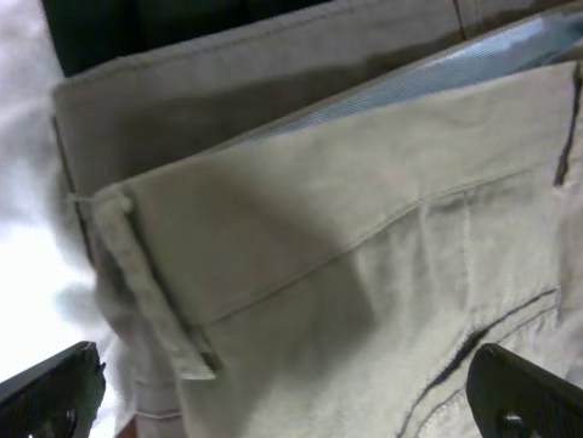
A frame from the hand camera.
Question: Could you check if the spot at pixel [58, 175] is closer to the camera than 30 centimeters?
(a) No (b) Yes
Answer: b

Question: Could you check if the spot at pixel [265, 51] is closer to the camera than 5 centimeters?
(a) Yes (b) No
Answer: b

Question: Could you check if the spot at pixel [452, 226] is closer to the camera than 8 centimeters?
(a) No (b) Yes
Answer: a

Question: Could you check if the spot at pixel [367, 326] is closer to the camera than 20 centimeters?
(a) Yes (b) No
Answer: a

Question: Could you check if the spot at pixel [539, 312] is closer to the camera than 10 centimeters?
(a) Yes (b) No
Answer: b

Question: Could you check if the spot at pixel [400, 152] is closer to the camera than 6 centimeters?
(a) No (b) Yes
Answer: a

